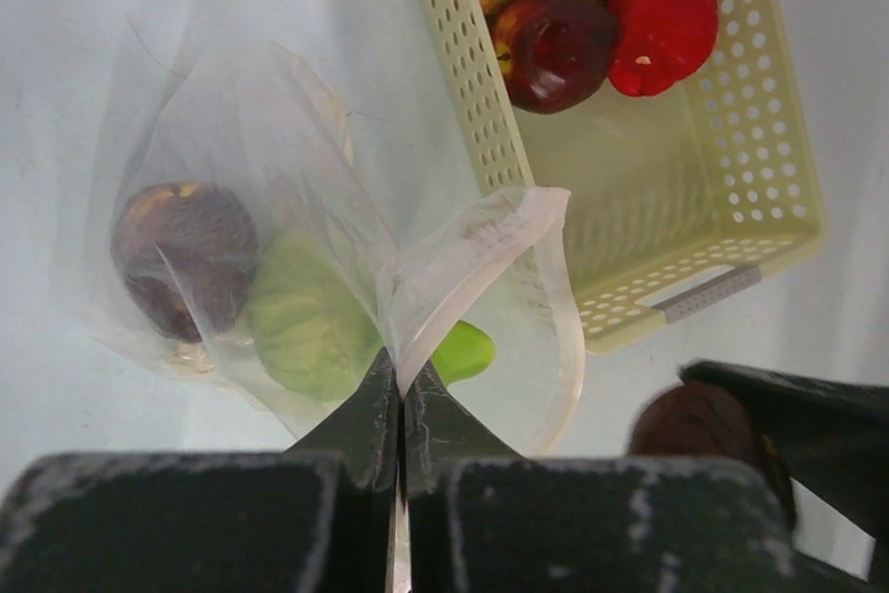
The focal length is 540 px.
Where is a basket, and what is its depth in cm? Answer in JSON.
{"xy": [682, 165], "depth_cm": 42.6}
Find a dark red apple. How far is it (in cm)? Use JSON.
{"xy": [556, 34], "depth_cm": 31.7}
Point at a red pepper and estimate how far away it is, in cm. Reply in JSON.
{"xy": [667, 18], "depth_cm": 34.2}
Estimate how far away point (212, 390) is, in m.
0.337
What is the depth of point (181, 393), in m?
0.333
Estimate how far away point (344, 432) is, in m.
0.088
